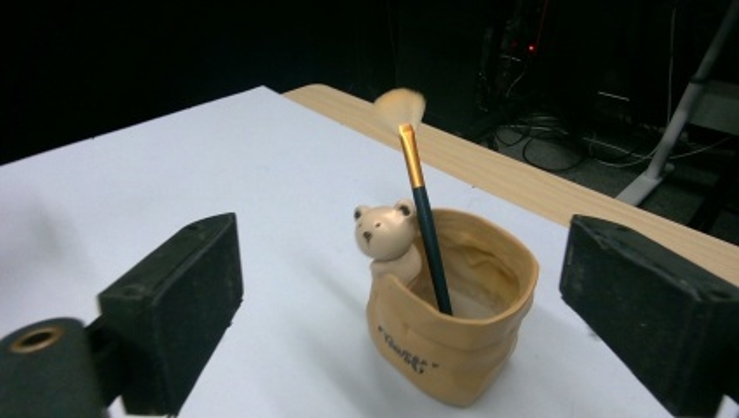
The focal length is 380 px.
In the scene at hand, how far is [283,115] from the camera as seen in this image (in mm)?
508

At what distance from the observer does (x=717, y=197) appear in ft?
2.723

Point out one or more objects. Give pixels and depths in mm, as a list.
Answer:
- makeup brush (427, 235): 189 mm

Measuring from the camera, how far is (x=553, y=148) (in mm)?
1663

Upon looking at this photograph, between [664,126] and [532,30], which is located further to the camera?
[532,30]

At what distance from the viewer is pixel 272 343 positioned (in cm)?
23.8

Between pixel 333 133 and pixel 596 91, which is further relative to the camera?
pixel 596 91

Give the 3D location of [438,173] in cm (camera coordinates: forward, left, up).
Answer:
(38.3, -7.0, 3.5)

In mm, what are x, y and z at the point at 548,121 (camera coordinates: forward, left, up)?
(1862, -884, 431)

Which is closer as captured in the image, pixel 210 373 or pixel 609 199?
pixel 210 373

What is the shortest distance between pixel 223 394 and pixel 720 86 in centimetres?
154.5

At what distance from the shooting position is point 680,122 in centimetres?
123.1

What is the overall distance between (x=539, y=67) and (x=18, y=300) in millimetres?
2009

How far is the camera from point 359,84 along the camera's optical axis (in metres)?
1.618

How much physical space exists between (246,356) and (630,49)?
1.876 m

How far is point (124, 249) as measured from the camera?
31.3 centimetres

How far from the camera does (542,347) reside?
225 mm

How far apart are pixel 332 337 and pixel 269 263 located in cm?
8.6
